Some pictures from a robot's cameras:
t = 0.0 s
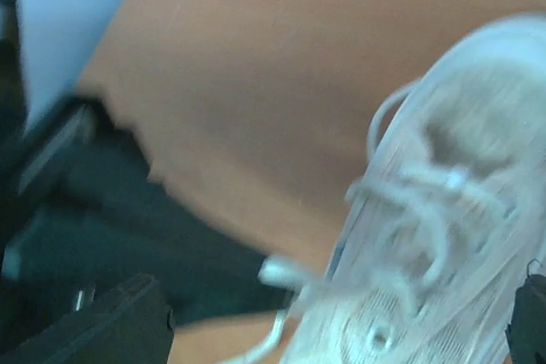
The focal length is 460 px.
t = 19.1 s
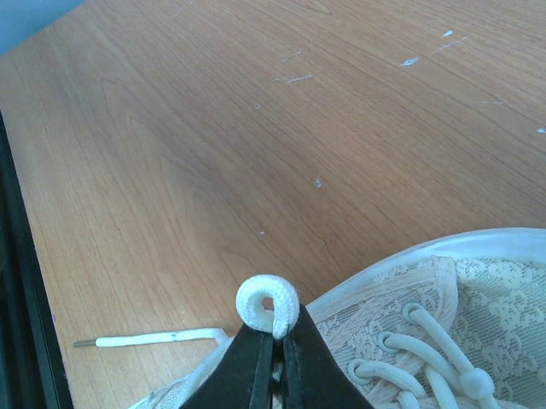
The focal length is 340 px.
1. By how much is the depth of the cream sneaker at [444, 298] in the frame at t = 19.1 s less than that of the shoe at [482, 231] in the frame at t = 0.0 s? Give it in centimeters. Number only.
3.5
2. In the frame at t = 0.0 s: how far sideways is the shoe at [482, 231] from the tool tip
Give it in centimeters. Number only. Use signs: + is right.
+5.2
